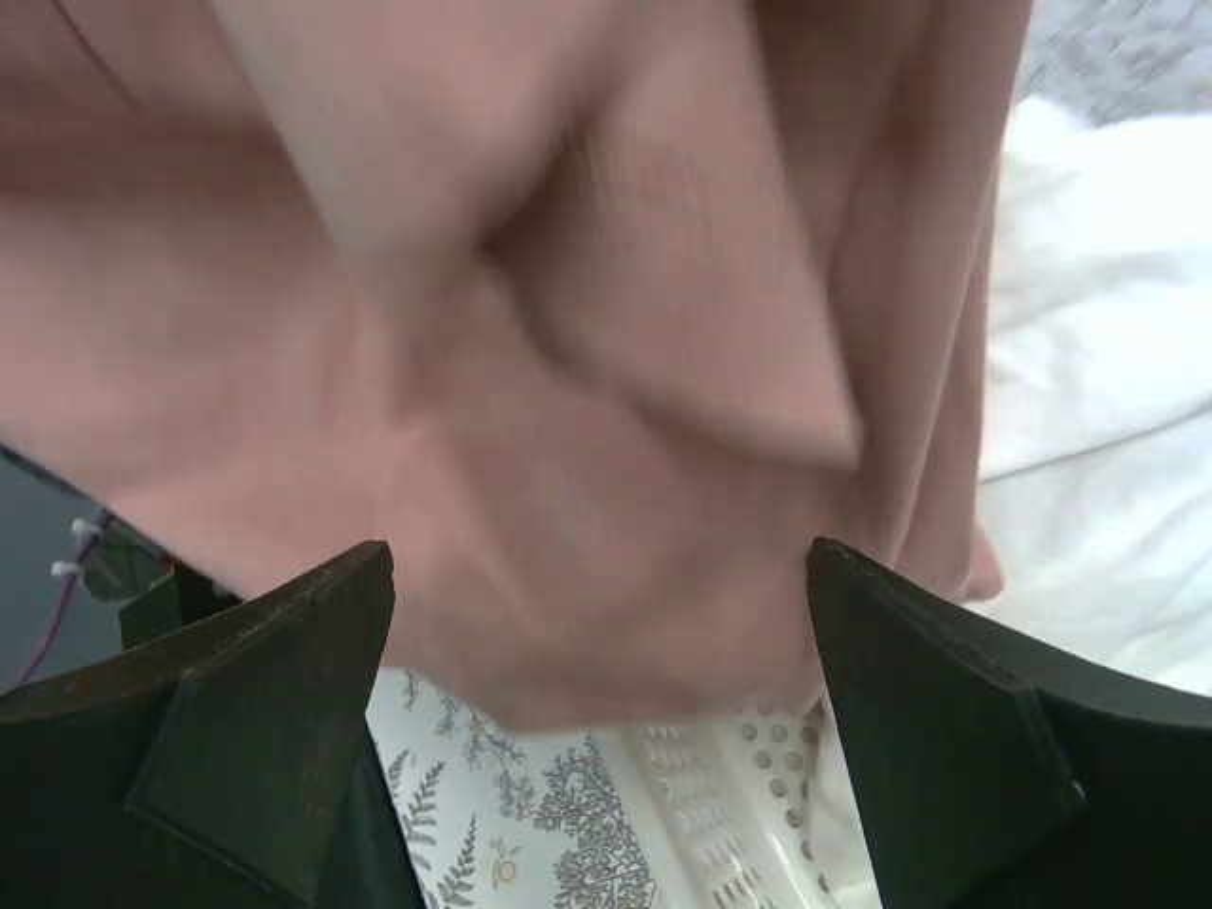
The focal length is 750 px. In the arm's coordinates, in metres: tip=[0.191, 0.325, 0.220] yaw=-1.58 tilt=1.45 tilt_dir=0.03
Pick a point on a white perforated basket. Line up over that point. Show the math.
White perforated basket: pixel (712, 794)
Spot straight below the gripper: (730, 749)
Error right in the picture ~ -0.007 m
Error up in the picture ~ -0.018 m
Picture right, in the arm's axes = (cos(yaw), sin(yaw)) = (cos(-1.58), sin(-1.58)) = (-0.009, -1.000)
Picture up, in the arm's axes = (-sin(yaw), cos(yaw)) = (1.000, -0.009)
Move = error right * picture right + error up * picture up = -0.007 * (-0.009, -1.000) + (-0.018) * (1.000, -0.009) = (-0.018, 0.007) m
Target = tip + move = (0.191, 0.325) + (-0.018, 0.007) = (0.173, 0.332) m
Length of the move = sqrt((-0.018)**2 + 0.007**2) = 0.019 m
Lined up before the move (within 0.02 m)? 0.019 < 0.02, so yes
